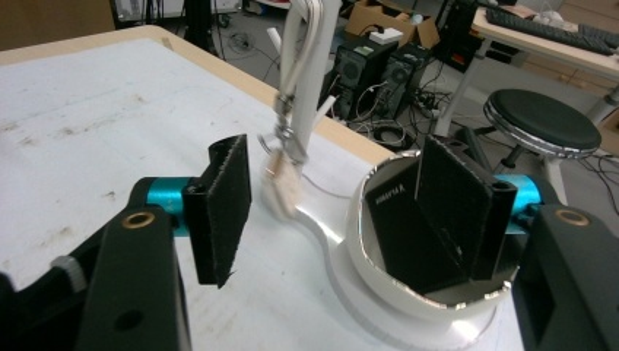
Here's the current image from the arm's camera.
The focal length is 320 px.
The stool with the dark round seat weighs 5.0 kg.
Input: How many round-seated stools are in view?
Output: One
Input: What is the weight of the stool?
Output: 5.0 kg
Input: How much is the distance from the spot seen at (409, 234) to the point at (549, 129)? Measure in m.
Output: Estimated: 0.87 meters.
Input: Now find how far the point at (164, 193) is from the point at (413, 130). Measure in m.
Output: roughly 1.74 meters
Input: Depth estimate for the point at (403, 31), please. Measure in m.
Output: Looks like 2.19 meters.
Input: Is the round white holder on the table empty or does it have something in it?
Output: It has something in it
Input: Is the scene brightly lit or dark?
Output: Bright
